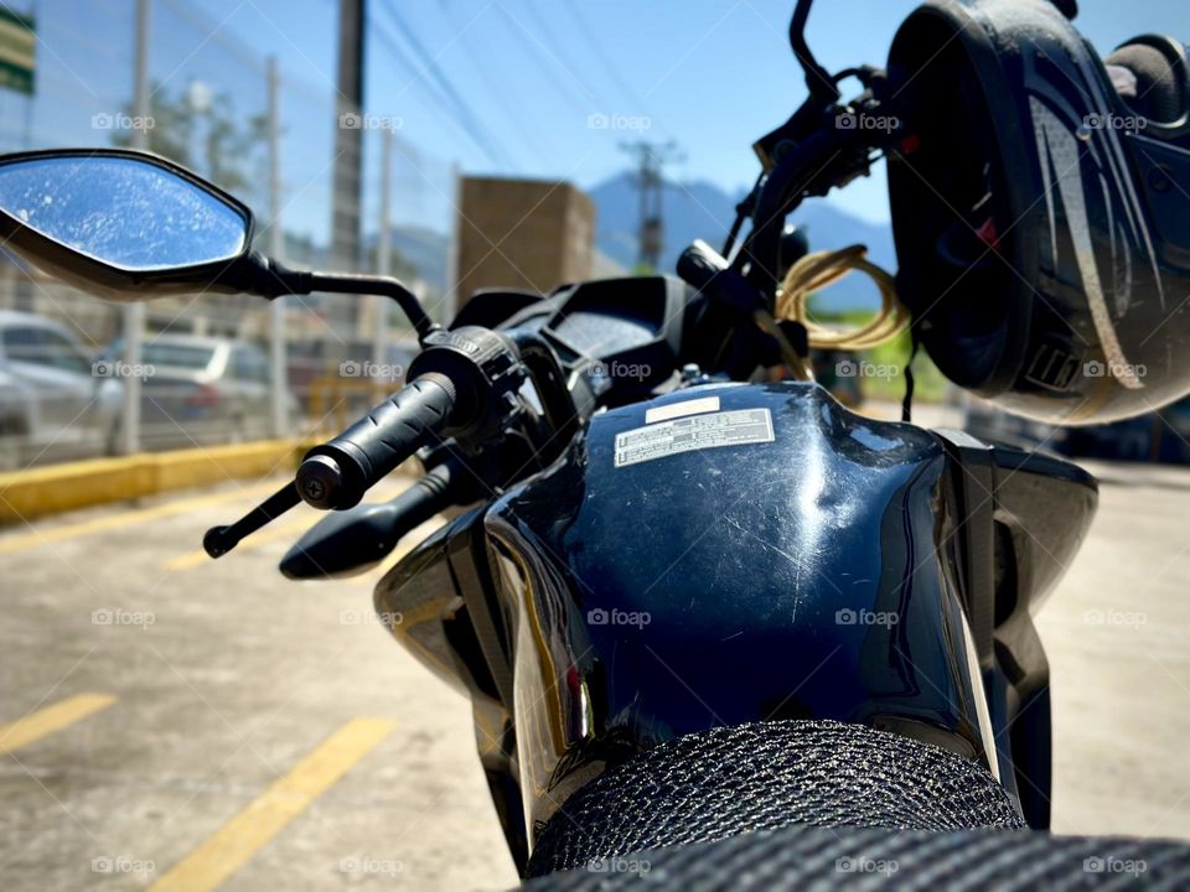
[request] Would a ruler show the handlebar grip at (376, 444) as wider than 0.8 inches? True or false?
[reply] true
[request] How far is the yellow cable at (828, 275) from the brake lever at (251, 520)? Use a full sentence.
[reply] The estimated distance from the brake lever at (251, 520) to the yellow cable at (828, 275) is 26.1 inches.
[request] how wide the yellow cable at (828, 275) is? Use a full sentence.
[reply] The real-world width of the yellow cable at (828, 275) is close to 5.0 inches.
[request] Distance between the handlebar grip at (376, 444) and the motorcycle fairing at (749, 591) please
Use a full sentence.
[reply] The estimated distance from the motorcycle fairing at (749, 591) to the handlebar grip at (376, 444) is 10.4 inches.
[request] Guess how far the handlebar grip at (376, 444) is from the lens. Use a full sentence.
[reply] The range from the camera to the handlebar grip at (376, 444) is 42.1 inches.
